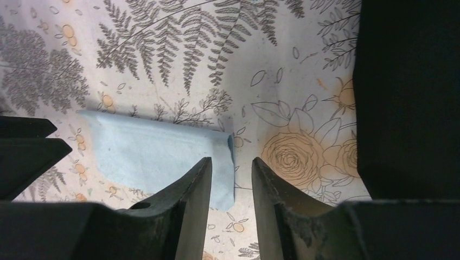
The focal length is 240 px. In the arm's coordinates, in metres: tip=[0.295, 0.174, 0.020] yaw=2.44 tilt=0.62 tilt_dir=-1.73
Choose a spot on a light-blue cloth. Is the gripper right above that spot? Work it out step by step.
Light-blue cloth: pixel (147, 150)
Spot straight below the gripper: (240, 150)
Error right in the image ≈ -0.081 m
Error up in the image ≈ -0.012 m
Image right, in the arm's axes = (cos(yaw), sin(yaw)) = (cos(2.44), sin(2.44)) = (-0.764, 0.645)
Image up, in the arm's axes = (-sin(yaw), cos(yaw)) = (-0.645, -0.764)
Move = error right * image right + error up * image up = -0.081 * (-0.764, 0.645) + (-0.012) * (-0.645, -0.764) = (0.070, -0.043) m
New position = tip + move = (0.295, 0.174) + (0.070, -0.043) = (0.365, 0.131) m
Distance to move = sqrt(0.070^2 + (-0.043)^2) = 0.082 m
Lined up (within 0.02 m)? 0.082 >= 0.02, so no
